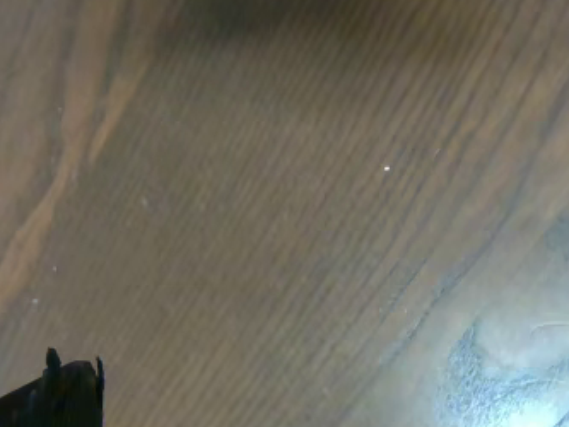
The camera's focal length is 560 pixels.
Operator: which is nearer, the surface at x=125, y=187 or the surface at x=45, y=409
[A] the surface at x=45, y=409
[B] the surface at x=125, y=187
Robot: [A] the surface at x=45, y=409
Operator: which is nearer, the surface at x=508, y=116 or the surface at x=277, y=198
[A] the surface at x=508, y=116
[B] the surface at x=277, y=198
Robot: [A] the surface at x=508, y=116
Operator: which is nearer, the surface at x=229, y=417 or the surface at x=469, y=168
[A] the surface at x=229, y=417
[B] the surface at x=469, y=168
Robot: [B] the surface at x=469, y=168
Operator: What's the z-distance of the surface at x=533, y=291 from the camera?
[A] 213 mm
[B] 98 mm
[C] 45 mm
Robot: [A] 213 mm
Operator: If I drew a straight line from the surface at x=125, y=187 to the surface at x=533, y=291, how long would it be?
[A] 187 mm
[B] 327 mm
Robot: [A] 187 mm
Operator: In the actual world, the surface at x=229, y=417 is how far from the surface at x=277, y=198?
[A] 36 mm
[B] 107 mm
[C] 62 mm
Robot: [B] 107 mm
